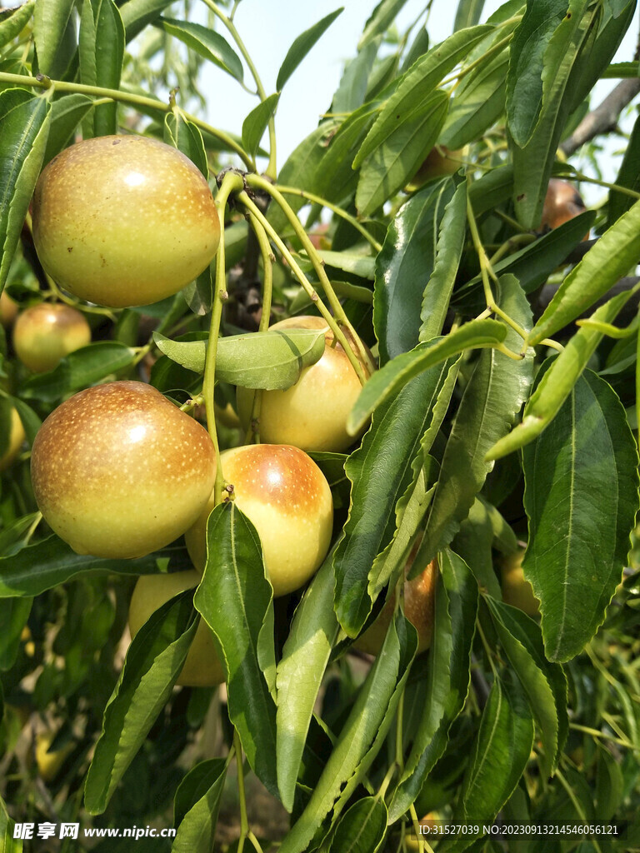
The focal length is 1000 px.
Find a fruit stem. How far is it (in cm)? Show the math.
Location: (215, 325)
Edge pixels: (215, 504), (230, 172)
Apparent span = √((230 − 215)² + (504 − 172)²) = 332 px
Real span ≈ 7.0 cm
Distance from the camera = focal length × real span ÷ apparent span = 1000 × 7.0 ÷ 332 = 21.1 cm
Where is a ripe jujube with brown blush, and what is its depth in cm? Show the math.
Location: (123, 221)
Edge pixels: (33, 207), (219, 235)
Apparent span = √((219 − 33)² + (235 − 207)²) = 188 px
Real span ≈ 3.7 cm
Distance from the camera = focal length × real span ÷ apparent span = 1000 × 3.7 ÷ 188 = 19.7 cm
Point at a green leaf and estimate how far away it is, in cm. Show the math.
Location: (243, 631)
Edge pixels: (222, 505), (274, 794)
Apparent span = √((274 − 222)² + (794 − 505)²) = 294 px
Real span ≈ 5.7 cm
Distance from the camera = focal length × real span ÷ apparent span = 1000 × 5.7 ÷ 294 = 19.4 cm
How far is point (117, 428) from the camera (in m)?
0.195
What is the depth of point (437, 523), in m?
0.204
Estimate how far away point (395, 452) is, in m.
0.197
